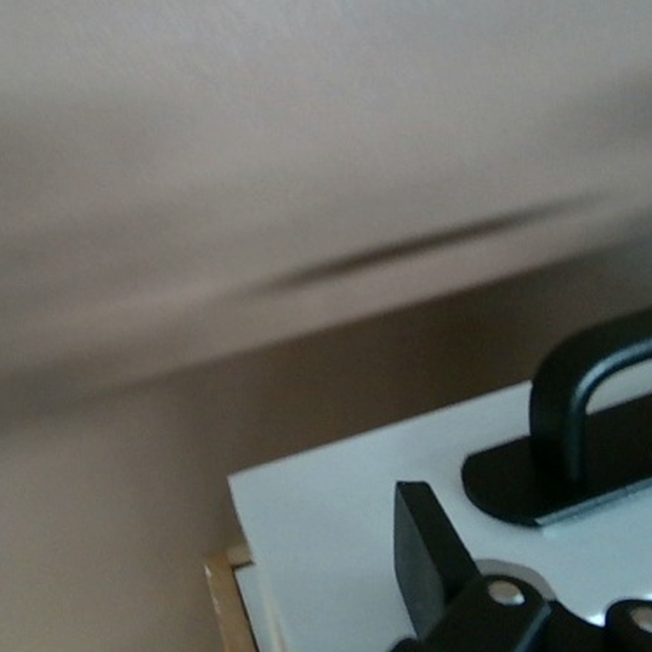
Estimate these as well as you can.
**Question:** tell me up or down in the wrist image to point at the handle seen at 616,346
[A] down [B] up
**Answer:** [B] up

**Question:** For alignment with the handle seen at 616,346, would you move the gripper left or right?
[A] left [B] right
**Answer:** [B] right

